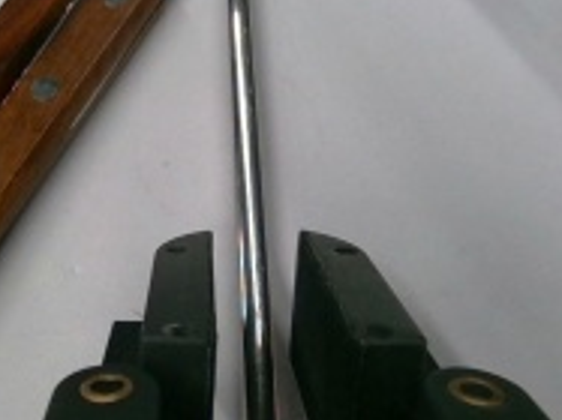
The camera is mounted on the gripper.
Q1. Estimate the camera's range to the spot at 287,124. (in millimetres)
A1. Around 138 millimetres.

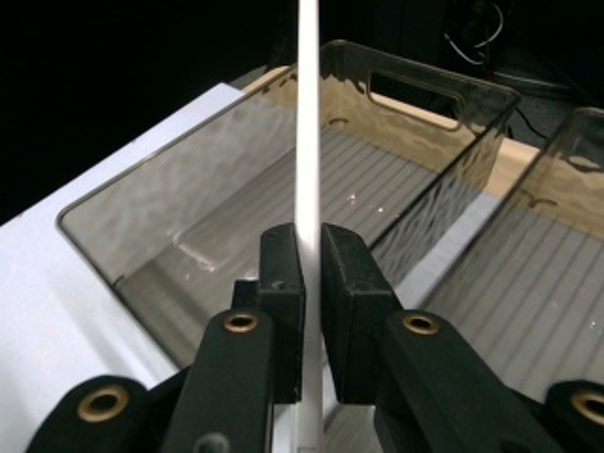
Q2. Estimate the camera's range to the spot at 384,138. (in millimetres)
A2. Around 367 millimetres.

